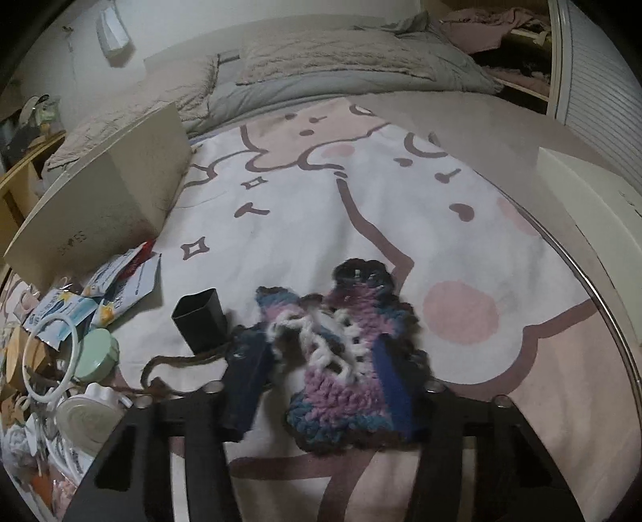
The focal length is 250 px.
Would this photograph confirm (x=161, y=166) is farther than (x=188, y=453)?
Yes

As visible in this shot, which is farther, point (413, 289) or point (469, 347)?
point (413, 289)

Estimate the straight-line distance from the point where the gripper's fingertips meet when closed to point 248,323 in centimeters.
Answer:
4.6

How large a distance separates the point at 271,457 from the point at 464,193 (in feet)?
0.773

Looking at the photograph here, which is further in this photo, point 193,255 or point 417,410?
point 193,255

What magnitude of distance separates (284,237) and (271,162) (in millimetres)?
166

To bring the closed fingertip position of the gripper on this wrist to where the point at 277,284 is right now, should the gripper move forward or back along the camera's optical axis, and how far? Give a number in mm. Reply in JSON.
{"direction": "forward", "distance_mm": 24}

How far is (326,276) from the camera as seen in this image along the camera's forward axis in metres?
0.153

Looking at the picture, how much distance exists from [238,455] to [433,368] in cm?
10.2

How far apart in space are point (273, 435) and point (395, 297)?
0.091 m

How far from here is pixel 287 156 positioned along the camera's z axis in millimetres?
295

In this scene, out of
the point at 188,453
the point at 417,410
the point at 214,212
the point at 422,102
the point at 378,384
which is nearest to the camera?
the point at 188,453

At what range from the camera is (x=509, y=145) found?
12.02 inches

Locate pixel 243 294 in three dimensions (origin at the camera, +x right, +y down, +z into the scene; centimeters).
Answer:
(-5.0, 1.2, 15.2)

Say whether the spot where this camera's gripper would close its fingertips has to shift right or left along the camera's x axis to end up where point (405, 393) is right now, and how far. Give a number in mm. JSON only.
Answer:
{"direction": "right", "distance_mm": 26}

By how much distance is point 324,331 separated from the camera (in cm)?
11.1

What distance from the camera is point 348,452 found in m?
0.086

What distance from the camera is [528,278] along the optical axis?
0.122 meters

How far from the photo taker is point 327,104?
1.290 feet

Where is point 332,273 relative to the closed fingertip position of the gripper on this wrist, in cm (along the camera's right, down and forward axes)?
(0.5, -3.8, 2.4)

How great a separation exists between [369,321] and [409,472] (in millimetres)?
73

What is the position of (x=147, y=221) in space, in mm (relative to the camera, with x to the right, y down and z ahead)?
(-184, -57, 207)

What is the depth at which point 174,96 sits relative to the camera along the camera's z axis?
0.525 meters

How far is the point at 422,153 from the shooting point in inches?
9.46

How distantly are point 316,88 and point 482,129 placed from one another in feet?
1.653

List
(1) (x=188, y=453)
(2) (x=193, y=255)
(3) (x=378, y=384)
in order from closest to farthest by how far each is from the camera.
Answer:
(1) (x=188, y=453) → (3) (x=378, y=384) → (2) (x=193, y=255)

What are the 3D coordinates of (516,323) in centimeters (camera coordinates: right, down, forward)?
(11.1, 2.7, 10.8)
